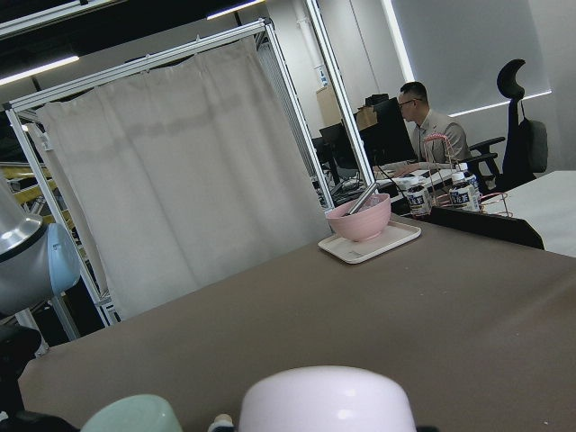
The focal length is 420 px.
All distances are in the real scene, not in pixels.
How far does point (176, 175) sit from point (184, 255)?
0.371 meters

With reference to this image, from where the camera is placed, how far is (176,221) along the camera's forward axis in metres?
1.917

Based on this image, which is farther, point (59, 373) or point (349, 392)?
point (59, 373)

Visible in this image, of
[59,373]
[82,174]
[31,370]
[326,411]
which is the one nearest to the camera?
[326,411]

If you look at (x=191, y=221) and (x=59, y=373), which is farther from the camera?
(x=191, y=221)

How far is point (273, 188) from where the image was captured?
197.5cm

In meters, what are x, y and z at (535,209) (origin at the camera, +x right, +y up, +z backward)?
(0.743, 0.016, -1.256)

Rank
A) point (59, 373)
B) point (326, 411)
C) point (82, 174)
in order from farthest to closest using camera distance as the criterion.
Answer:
point (82, 174), point (59, 373), point (326, 411)

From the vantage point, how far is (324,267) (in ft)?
3.658

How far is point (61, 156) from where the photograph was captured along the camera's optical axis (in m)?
1.828

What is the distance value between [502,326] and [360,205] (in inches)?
27.16

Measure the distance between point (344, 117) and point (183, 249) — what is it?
3.240 ft

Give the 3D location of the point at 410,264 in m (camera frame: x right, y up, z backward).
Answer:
(0.271, -0.110, -0.929)

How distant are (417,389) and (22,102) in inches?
78.75

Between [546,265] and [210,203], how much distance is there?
4.841 feet

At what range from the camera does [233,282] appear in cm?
129.7

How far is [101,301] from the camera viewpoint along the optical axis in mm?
1916

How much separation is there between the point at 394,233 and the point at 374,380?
3.531 ft

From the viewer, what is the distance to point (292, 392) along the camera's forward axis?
0.400 ft

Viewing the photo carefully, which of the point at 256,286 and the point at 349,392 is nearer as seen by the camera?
the point at 349,392

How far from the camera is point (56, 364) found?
3.797 ft

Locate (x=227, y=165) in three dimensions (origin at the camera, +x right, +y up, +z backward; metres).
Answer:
(-0.289, 0.231, -1.942)

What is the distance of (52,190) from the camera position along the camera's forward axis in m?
2.124
